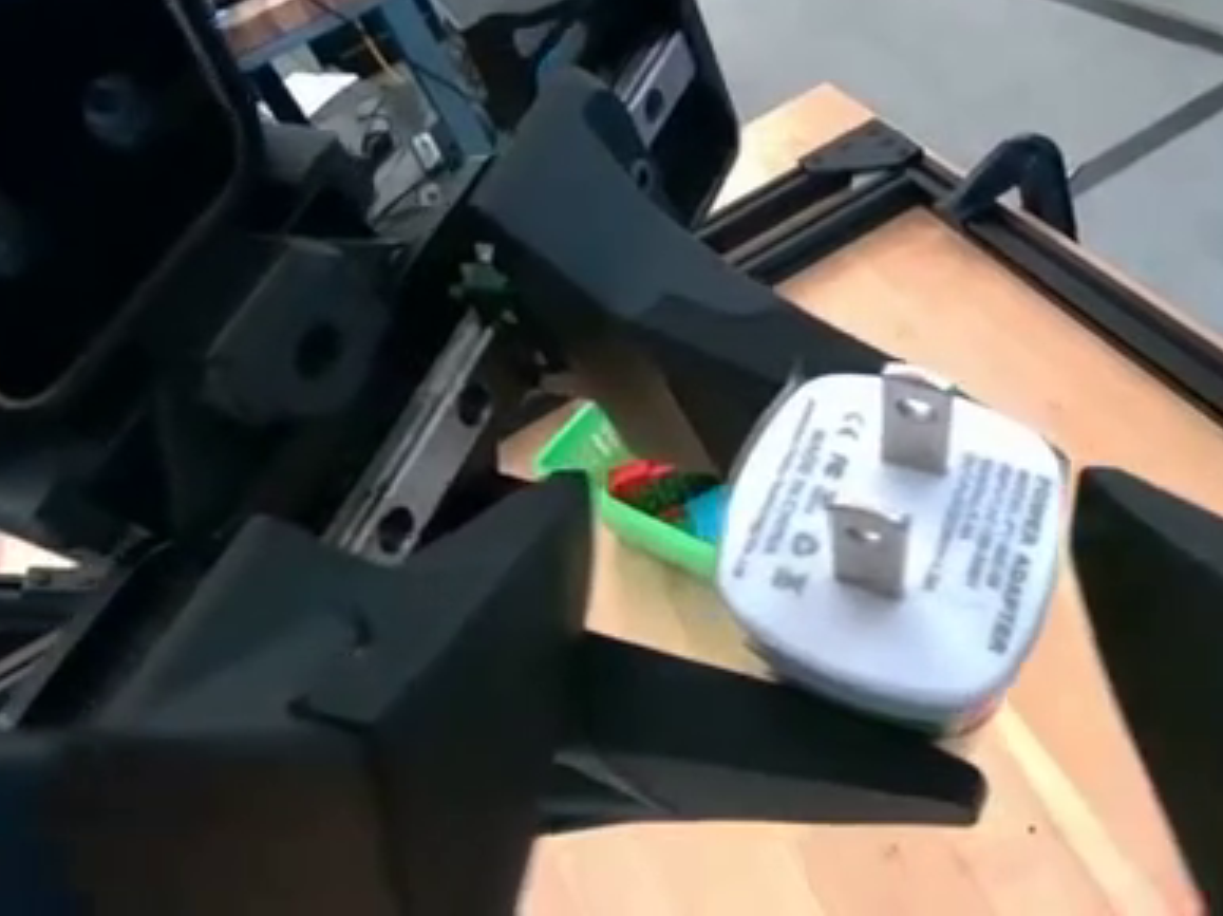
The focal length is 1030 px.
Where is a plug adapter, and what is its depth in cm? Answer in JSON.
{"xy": [891, 540], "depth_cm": 9.2}
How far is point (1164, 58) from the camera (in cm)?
220.2
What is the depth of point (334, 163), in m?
0.14
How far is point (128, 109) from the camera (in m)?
0.12
